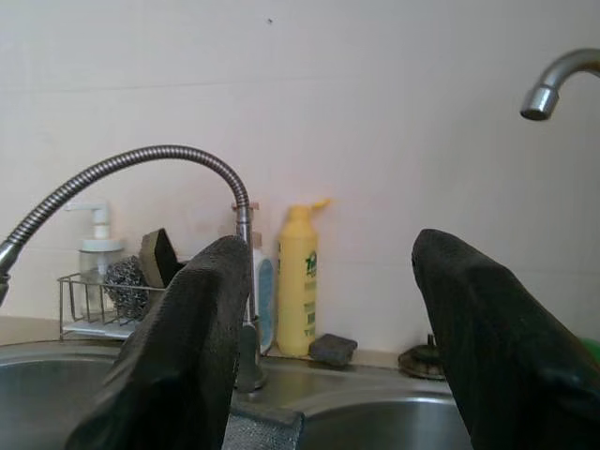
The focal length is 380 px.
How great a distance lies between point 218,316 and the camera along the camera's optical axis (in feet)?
0.221

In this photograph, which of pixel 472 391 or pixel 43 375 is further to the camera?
pixel 43 375

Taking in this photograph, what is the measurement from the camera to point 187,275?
0.242 feet

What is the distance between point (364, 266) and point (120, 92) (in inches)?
17.19

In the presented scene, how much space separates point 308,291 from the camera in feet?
1.622

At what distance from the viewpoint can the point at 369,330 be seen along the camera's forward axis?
507 mm

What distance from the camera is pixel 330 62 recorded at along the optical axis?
506mm

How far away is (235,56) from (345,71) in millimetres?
155

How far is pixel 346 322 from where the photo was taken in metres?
0.513

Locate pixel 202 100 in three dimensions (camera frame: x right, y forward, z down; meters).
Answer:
(-0.143, 0.544, -0.169)

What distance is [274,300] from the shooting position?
1.630ft

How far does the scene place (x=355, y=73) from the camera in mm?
500

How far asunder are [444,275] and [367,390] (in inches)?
14.70

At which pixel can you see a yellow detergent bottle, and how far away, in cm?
(298,281), 48.6 cm

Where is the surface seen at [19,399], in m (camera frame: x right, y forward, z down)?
(-0.336, 0.454, 0.213)

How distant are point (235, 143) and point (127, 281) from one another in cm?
23.4

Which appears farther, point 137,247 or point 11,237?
point 137,247

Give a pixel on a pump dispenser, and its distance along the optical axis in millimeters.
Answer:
(94, 249), 522 millimeters

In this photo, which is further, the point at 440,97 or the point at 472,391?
the point at 440,97

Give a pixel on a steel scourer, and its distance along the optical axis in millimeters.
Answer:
[126, 280], 503 millimeters
